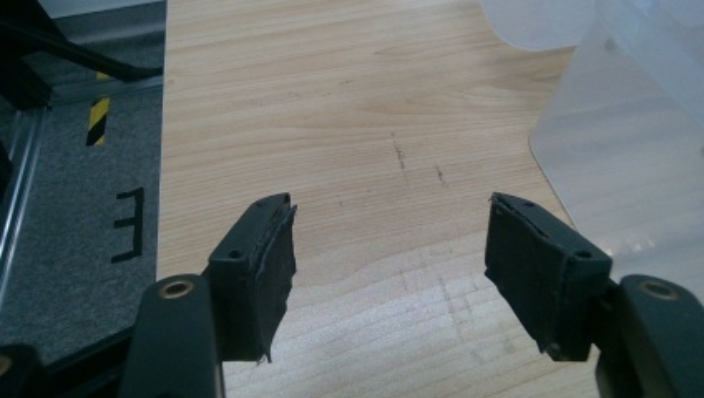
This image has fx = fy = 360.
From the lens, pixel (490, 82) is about 0.260 meters away.
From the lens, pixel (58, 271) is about 0.826 meters away.
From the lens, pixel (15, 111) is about 1.074 meters away.
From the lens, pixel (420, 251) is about 0.197 meters away.
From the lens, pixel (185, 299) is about 0.065 meters away.
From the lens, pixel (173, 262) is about 0.197 meters away.
